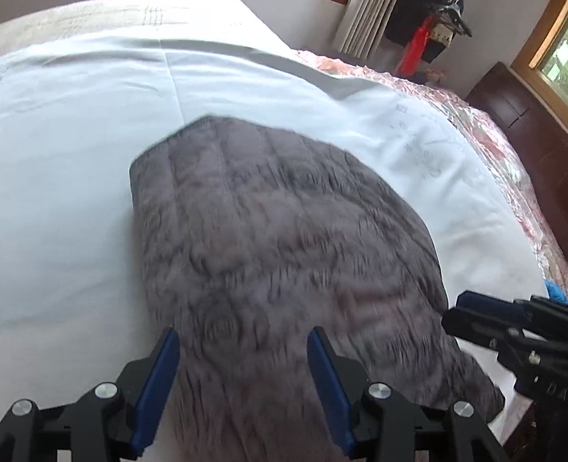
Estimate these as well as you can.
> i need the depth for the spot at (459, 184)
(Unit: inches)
Depth: 18.1 in.
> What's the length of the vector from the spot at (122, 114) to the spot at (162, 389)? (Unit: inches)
Around 14.4 in, point to point.
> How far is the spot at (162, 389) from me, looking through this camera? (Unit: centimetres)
Roughly 7.9 cm from the viewpoint.
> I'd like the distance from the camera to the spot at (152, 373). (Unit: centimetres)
Roughly 7.6 cm from the viewpoint.
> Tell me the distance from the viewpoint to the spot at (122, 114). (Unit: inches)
Close to 12.9 in.
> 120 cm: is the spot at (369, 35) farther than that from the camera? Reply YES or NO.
YES.
